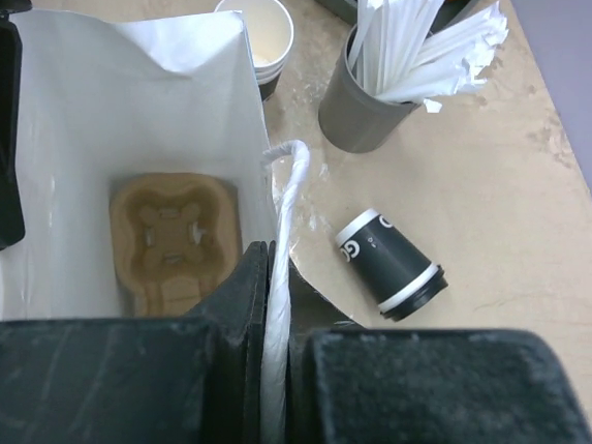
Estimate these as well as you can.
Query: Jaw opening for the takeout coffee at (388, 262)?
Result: 7.1 cm
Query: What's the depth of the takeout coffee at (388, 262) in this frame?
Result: 45.5 cm
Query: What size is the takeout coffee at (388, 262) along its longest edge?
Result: 12.0 cm
